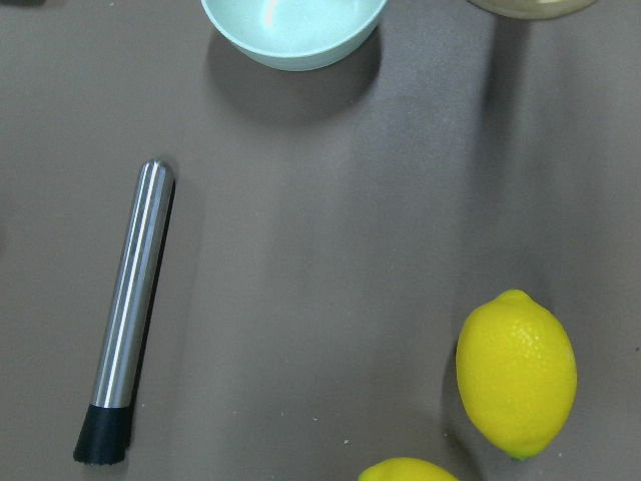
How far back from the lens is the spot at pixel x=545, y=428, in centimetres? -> The depth is 24.2 cm.
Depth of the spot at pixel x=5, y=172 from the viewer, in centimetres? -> The spot at pixel x=5, y=172 sits about 36.7 cm away.
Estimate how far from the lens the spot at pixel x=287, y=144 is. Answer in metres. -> Maybe 0.345 m.
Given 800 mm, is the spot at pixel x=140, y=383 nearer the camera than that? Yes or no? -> yes
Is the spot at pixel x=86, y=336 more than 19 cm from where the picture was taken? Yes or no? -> yes
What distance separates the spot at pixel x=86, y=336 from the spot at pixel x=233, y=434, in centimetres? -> Straight line: 12.9 cm.
